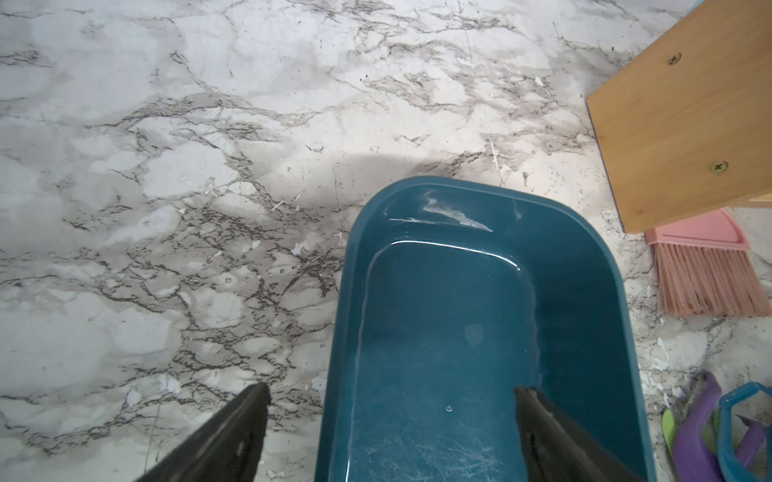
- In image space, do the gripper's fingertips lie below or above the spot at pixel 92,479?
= above
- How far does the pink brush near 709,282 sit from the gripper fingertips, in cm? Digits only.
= 33.8
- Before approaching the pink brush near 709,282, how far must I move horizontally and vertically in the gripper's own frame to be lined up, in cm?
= 29.9 to the right / 5.4 down
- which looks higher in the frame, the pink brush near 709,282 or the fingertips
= the pink brush near 709,282
